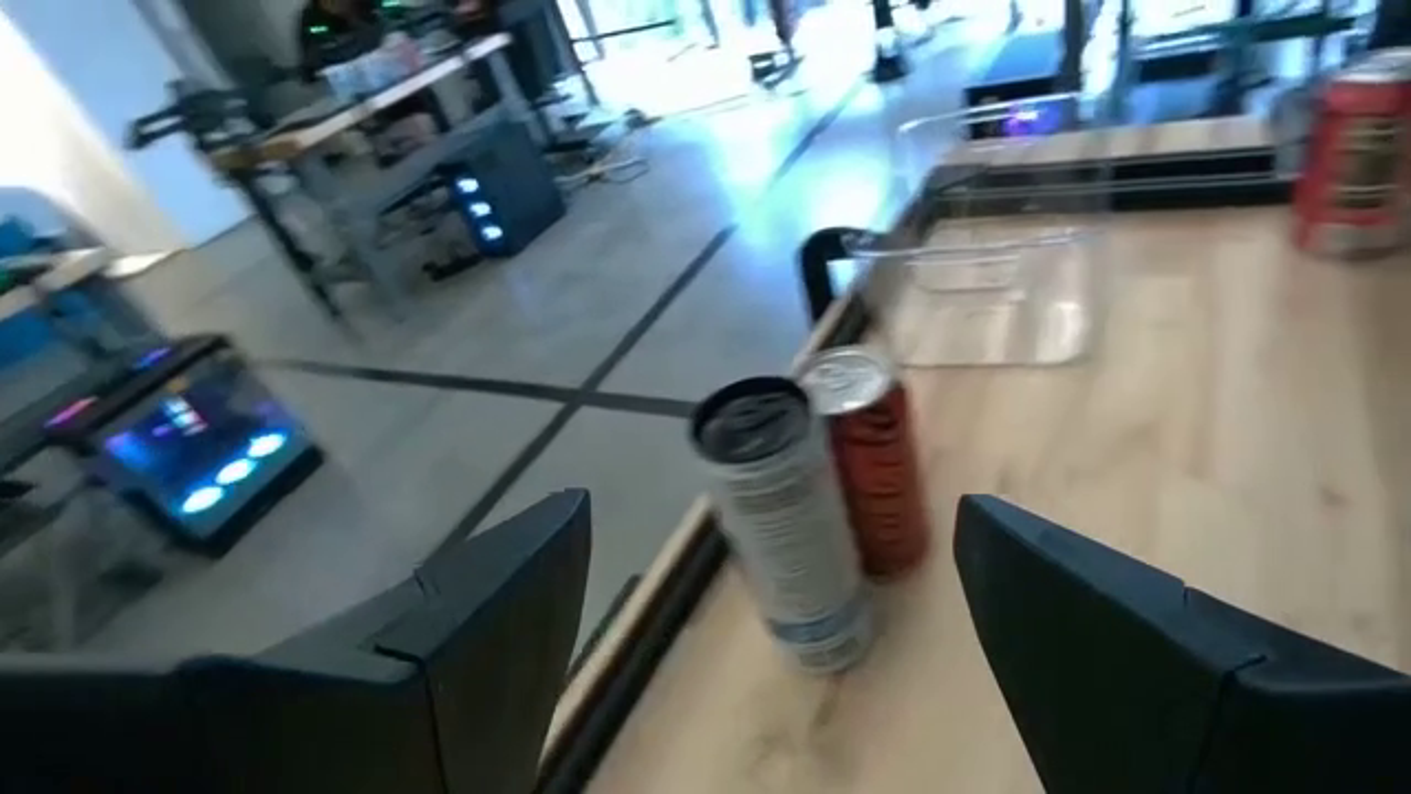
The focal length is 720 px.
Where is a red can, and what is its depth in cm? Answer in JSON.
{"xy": [869, 462], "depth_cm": 35.1}
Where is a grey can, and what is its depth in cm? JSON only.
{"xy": [777, 519], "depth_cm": 29.7}
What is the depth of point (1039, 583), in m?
0.083
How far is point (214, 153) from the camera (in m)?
2.916
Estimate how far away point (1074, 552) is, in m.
0.083
